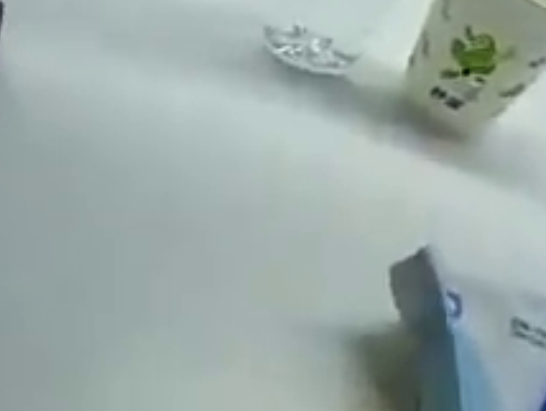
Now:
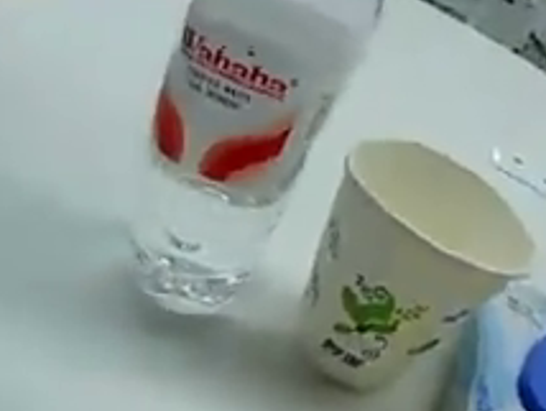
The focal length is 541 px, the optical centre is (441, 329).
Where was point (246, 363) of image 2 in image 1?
[367, 106]
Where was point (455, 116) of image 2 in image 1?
out of view
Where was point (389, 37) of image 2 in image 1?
out of view
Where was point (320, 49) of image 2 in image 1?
out of view
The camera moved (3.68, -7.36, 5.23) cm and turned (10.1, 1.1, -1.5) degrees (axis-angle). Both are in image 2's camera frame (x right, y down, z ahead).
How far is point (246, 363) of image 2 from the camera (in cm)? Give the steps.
Match in image 1: (367, 106)
Lens distortion: too large to triangulate
Depth by eye ≈ 19.3 cm
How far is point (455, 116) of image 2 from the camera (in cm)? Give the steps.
Match in image 1: out of view, so can't triangulate
Depth by eye ≈ 50.0 cm
